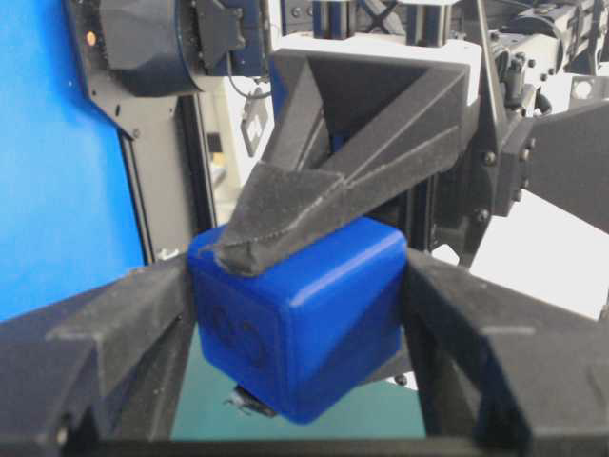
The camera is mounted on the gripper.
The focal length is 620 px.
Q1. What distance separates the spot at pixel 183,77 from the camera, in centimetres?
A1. It's about 54 centimetres away.

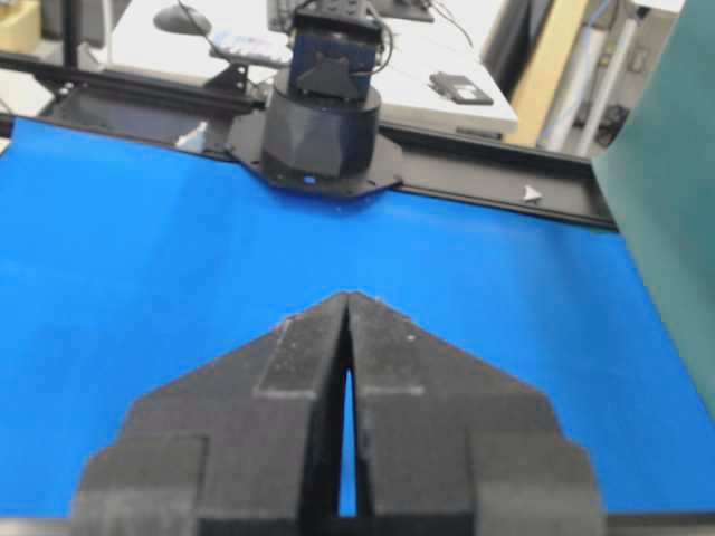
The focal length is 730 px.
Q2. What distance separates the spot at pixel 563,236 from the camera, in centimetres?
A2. It's about 79 centimetres away.

